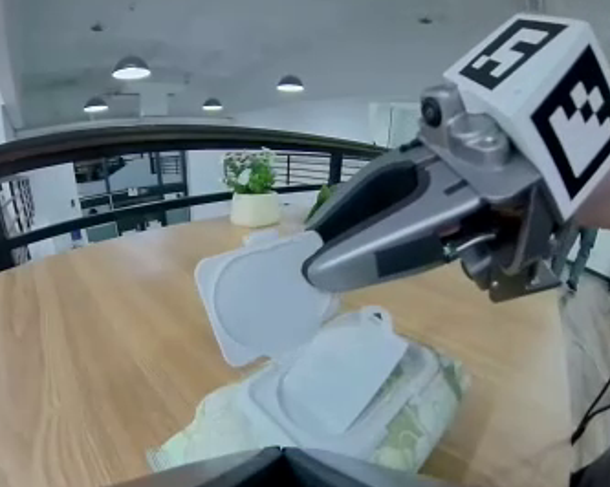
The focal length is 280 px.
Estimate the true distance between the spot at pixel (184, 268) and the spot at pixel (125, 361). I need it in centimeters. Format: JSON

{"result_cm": 22.3}

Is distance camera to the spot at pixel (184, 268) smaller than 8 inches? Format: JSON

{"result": false}

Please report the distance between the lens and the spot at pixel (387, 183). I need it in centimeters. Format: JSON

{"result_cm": 19.1}

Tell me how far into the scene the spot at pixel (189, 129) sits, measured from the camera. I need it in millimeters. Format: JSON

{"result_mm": 800}

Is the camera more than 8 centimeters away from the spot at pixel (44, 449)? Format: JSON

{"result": true}

